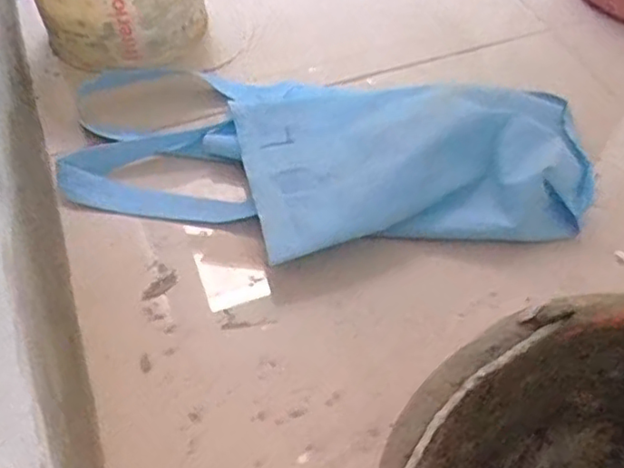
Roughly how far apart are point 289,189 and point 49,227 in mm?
193

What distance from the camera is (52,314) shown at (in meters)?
0.43

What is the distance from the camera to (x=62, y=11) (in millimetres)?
622

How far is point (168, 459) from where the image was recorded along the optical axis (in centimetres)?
44.2

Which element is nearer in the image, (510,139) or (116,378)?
(116,378)

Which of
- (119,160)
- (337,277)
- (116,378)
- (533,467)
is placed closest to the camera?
(533,467)

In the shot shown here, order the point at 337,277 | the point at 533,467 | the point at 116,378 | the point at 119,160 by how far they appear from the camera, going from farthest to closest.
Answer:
the point at 119,160
the point at 337,277
the point at 116,378
the point at 533,467

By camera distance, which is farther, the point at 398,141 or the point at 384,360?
the point at 398,141

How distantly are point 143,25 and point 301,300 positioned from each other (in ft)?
1.08

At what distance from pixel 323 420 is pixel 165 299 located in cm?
15.8

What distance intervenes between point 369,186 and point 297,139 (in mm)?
83

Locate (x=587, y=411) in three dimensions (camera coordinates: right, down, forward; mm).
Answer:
(154, 99, 363)

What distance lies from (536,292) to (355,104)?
0.23 m

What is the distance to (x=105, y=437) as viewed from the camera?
17.72 inches

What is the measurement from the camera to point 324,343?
1.630 ft

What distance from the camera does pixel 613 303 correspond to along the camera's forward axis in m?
0.33

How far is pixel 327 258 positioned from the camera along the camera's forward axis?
53.2cm

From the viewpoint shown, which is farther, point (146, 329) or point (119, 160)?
point (119, 160)

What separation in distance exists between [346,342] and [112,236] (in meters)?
0.22

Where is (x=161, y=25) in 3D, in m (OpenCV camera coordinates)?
(-0.151, -0.210, 0.653)

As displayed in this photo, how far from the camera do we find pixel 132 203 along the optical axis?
57.1 cm

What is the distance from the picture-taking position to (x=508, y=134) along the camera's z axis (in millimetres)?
541

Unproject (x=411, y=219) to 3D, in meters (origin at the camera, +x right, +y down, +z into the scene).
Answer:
(0.081, -0.012, 0.531)
